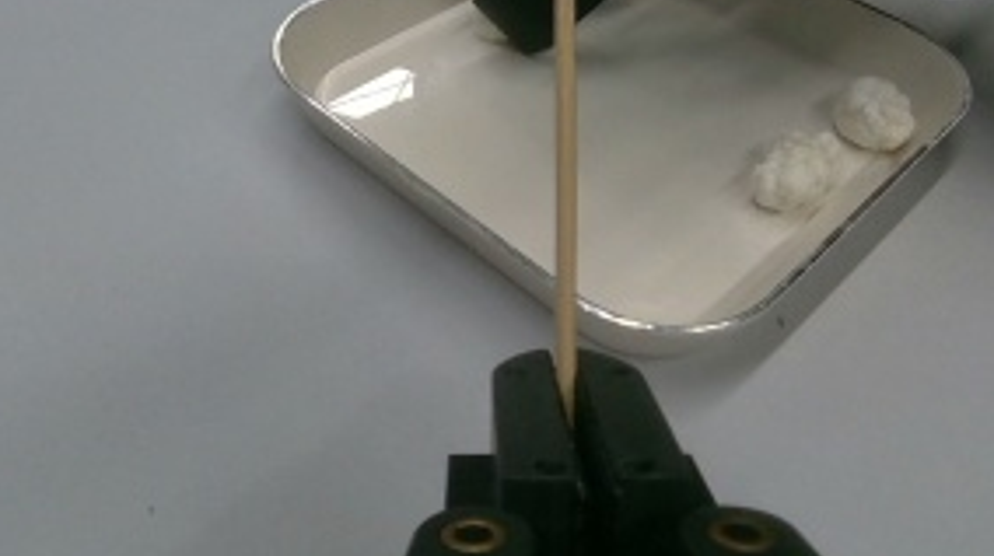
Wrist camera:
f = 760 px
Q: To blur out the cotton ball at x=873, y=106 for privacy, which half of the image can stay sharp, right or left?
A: Left
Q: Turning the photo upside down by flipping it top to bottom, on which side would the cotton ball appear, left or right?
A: Right
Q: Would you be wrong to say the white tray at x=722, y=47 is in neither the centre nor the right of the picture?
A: Yes
